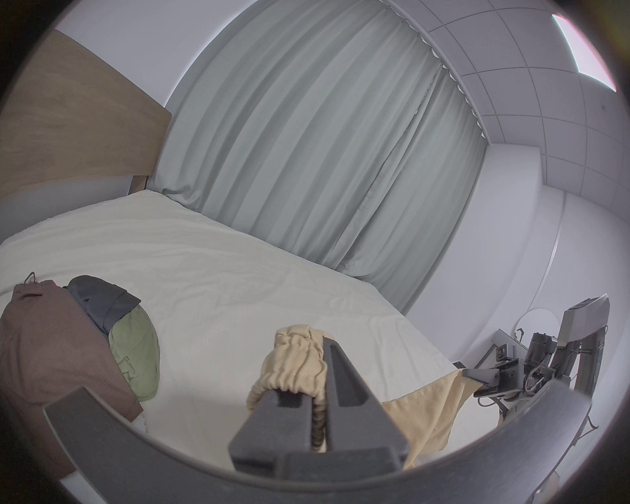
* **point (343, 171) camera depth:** 1.146 meters
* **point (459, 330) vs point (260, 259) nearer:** point (260, 259)
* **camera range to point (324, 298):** 0.800 meters
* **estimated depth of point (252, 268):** 0.688 meters
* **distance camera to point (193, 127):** 0.703 meters
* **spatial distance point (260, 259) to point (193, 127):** 0.862 meters
